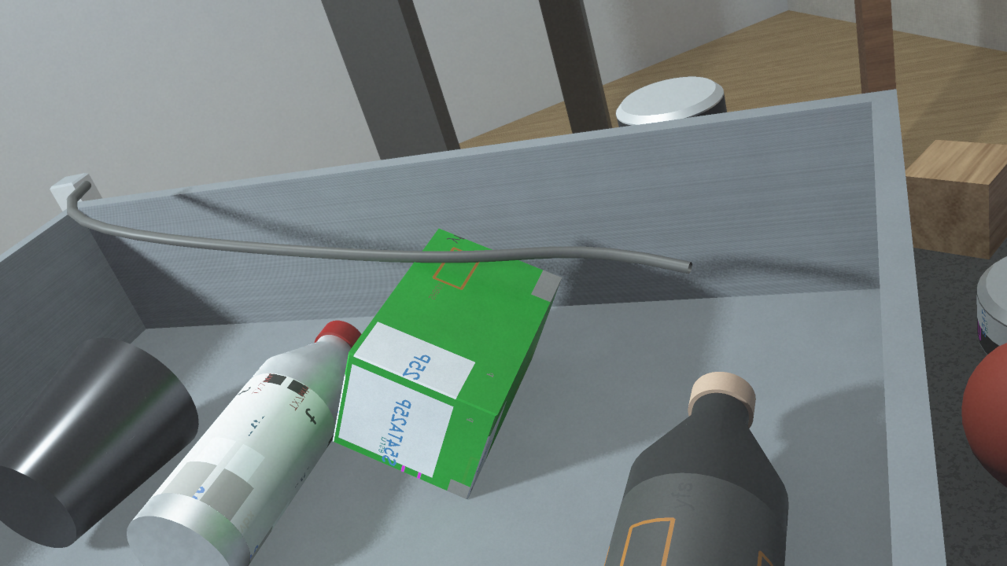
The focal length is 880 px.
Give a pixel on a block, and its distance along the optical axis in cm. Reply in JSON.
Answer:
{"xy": [959, 198], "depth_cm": 50.9}

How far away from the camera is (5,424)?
0.624 meters

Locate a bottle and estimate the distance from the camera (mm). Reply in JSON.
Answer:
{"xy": [248, 461], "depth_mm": 454}

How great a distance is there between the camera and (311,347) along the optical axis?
1.759ft

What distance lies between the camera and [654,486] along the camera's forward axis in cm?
34.2

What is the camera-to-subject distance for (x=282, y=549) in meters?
0.467

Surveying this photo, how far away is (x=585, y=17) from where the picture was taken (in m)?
2.676

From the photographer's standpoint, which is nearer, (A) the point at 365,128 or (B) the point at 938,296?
(B) the point at 938,296

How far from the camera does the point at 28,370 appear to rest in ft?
2.112

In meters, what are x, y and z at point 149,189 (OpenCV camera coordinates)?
(-1.343, -0.356, 3.343)

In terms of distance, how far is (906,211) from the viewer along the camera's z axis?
14.21 inches

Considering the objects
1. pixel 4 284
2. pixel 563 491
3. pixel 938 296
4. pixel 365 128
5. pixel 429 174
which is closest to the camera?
pixel 563 491

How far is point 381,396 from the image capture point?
435 millimetres

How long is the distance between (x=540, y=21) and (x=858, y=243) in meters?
3.291

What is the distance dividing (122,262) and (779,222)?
0.507m

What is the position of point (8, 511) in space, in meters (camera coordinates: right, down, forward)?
(-0.276, 0.127, 0.492)

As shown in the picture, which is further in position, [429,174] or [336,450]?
[429,174]

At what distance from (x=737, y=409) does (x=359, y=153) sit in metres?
3.299

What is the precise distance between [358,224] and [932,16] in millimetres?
3242
